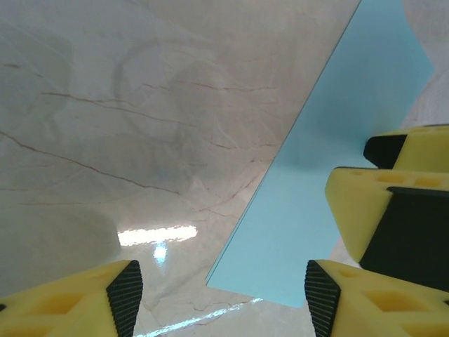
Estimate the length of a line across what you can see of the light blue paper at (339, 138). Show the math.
Actual span: about 19.3 cm
Edge pixels: (252, 295), (406, 20)
Span in the image = sqrt((406 - 252)^2 + (295 - 20)^2) = 315 px
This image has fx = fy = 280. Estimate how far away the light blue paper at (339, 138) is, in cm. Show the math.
Depth = focal length * actual span / span in the image = 280 * 19.3 / 315 = 17.2 cm
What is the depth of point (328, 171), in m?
0.166
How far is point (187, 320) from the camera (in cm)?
13.0
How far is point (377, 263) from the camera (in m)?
0.106
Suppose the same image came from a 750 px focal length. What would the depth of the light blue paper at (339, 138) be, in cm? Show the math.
Depth = focal length * actual span / span in the image = 750 * 19.3 / 315 = 46.0 cm
